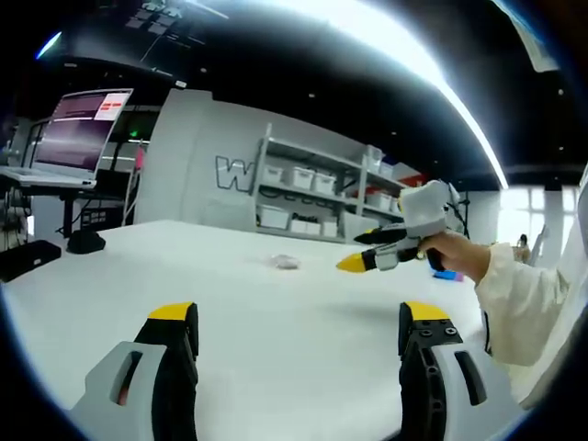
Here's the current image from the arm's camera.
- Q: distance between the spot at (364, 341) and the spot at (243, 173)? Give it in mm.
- 2982 millimeters
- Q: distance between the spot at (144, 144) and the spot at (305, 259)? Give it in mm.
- 3108 millimeters
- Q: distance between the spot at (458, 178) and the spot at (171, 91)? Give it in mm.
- 7076 millimeters
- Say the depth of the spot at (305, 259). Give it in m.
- About 0.63 meters from the camera.
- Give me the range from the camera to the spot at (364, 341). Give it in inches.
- It's about 7 inches away.
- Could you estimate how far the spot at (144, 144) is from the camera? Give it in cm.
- Somewhere near 214 centimeters.
